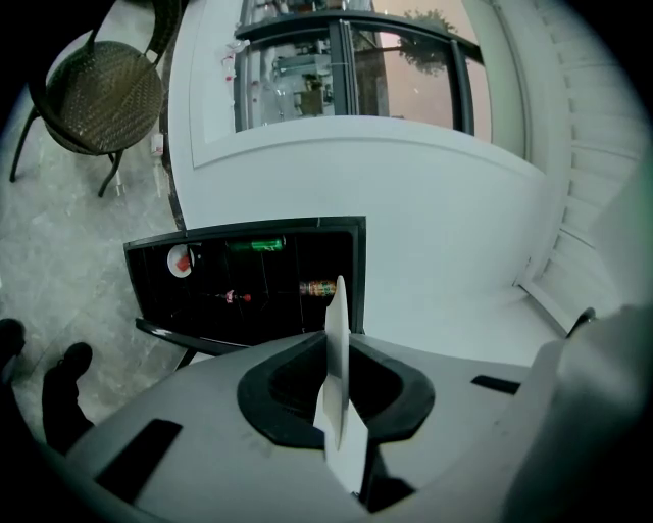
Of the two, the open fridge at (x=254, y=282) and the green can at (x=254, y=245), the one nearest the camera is the green can.
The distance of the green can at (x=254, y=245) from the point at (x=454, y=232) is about 95.1 cm.
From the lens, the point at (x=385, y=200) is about 63.3 cm away.
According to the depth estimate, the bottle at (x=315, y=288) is 53.8 cm from the camera.
